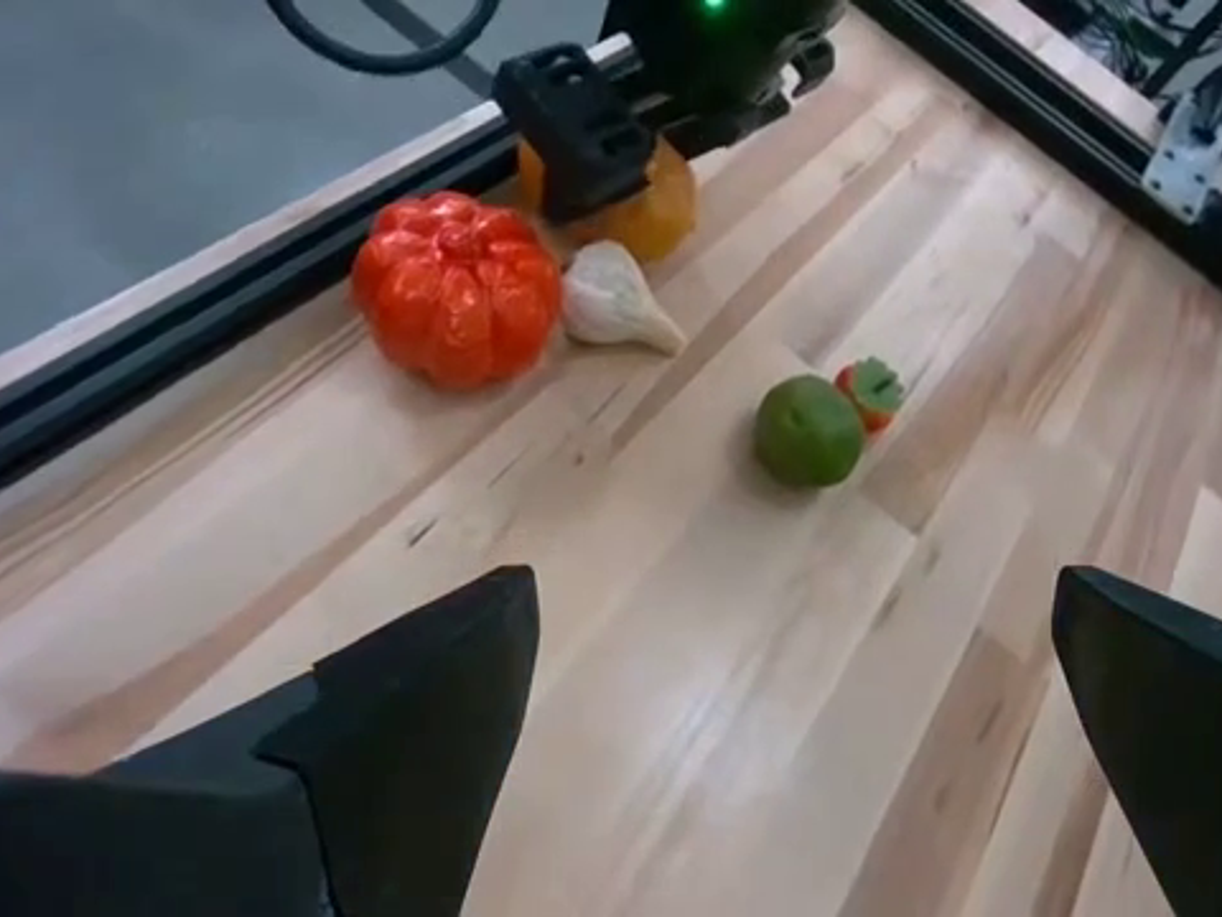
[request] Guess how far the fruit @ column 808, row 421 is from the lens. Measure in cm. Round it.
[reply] around 36 cm
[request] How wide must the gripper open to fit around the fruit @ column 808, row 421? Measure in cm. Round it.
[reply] around 5 cm
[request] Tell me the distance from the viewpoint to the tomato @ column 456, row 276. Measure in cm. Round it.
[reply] around 31 cm
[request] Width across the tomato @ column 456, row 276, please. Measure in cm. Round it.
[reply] around 8 cm
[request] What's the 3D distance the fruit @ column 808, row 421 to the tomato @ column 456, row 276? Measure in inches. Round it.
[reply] around 6 in
